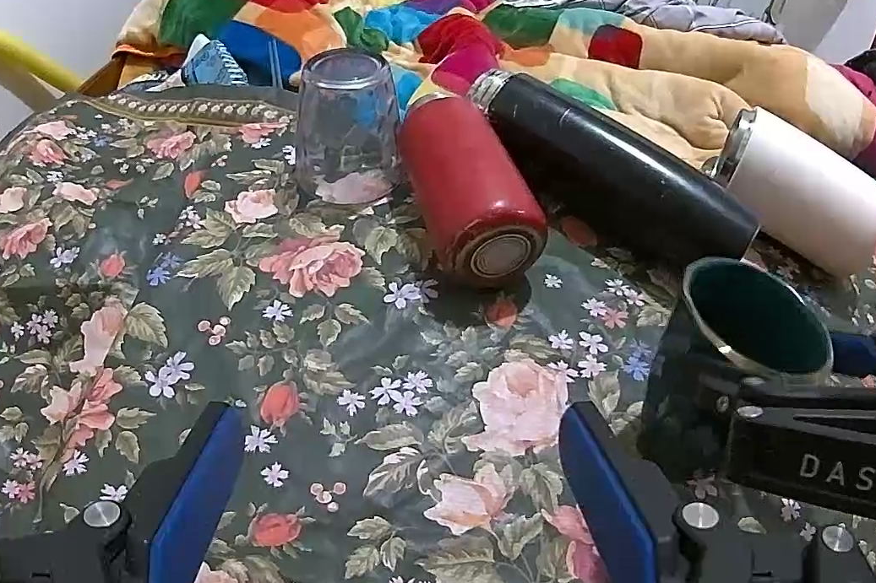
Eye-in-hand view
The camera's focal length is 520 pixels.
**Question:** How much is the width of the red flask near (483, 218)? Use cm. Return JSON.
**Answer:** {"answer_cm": 5.6}

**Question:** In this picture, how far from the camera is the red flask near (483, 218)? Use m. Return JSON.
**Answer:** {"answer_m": 0.248}

